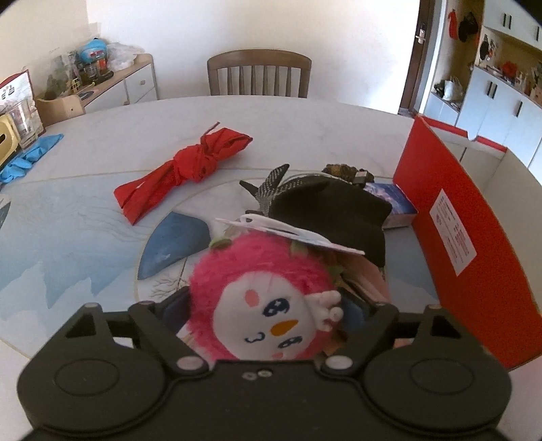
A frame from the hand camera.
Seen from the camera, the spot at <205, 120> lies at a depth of 0.39 m.
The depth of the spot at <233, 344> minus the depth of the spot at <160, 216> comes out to -0.13 m.
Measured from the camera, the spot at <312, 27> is 0.77 m away.
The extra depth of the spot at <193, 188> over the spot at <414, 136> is 0.06 m.
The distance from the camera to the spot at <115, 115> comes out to 0.44 m.
